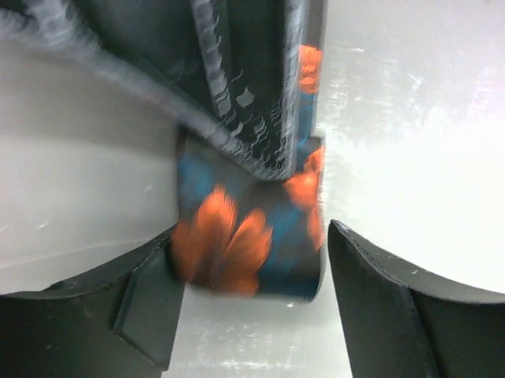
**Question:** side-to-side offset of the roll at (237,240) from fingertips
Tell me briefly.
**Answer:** Should be 0.008m left.

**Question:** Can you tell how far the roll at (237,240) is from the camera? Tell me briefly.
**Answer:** I'd estimate 0.114m.

